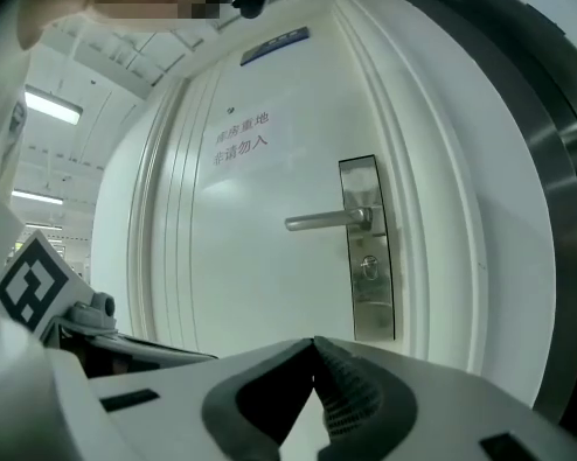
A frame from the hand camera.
Operator: What is the depth value of the spot at pixel <293, 284>? [meters] Round it.
Robot: It's 0.33 m away.
Operator: Find the distance between the lock near <370, 267> and the spot at pixel <474, 313>. [meters] Round it.
Robot: About 0.18 m, straight-line.
Operator: How far into the scene is the lock near <370, 267>, counting from the camera? [meters] Round it.
Robot: The lock near <370, 267> sits about 0.26 m away.
